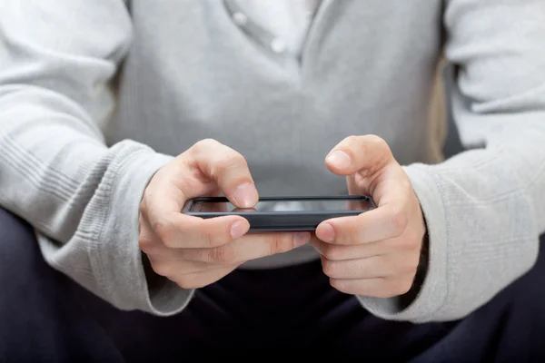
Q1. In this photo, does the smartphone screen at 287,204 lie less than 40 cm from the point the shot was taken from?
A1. no

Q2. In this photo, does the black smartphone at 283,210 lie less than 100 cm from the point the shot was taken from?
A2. yes

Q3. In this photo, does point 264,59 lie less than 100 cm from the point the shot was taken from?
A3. yes

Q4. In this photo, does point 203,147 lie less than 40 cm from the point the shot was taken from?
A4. no

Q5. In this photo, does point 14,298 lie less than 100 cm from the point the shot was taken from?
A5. yes

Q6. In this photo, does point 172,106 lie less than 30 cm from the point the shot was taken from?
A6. no

